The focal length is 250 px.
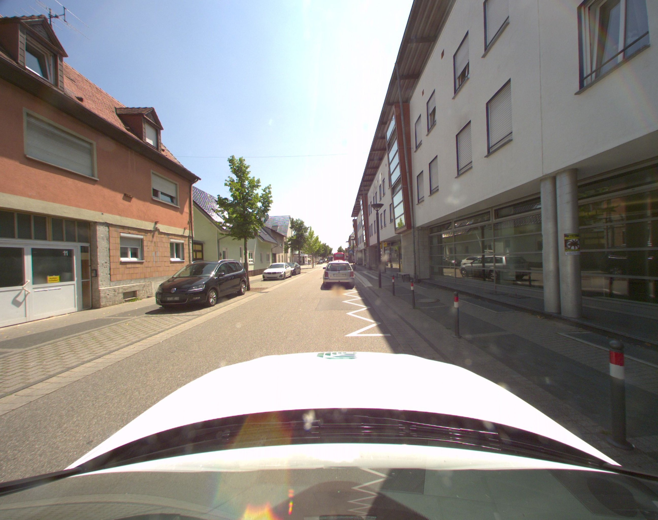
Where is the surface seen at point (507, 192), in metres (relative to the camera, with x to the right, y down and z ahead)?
(4.58, -1.72, 6.50)

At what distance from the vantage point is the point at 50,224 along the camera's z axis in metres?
8.01

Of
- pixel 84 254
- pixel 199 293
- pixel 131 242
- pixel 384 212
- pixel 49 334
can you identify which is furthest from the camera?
pixel 384 212

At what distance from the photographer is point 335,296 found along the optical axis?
10.4m

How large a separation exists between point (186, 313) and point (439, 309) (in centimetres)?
774

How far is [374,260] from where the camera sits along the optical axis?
110 ft

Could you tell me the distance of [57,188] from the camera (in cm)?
799

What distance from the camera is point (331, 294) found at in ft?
35.2

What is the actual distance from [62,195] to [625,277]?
49.8ft

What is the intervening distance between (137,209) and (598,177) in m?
15.7

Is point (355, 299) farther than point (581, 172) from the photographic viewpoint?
Yes

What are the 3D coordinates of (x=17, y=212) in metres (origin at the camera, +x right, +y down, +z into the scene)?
(-9.22, -1.33, 7.17)

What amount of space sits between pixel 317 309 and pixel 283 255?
122 ft

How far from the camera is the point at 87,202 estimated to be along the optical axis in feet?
29.4

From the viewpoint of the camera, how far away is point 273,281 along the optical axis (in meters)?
19.0

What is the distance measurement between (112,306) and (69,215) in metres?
3.59

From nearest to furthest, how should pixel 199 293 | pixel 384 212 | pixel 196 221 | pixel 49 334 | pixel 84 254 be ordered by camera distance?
pixel 49 334
pixel 199 293
pixel 84 254
pixel 196 221
pixel 384 212

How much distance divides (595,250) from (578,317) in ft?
5.63

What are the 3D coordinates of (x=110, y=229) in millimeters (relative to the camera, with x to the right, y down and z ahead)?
(-8968, -1139, 9887)

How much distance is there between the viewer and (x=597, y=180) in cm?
522

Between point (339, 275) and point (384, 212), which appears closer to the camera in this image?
point (339, 275)

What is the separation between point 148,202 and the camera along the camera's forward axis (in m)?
11.9

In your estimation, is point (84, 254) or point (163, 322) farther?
point (84, 254)
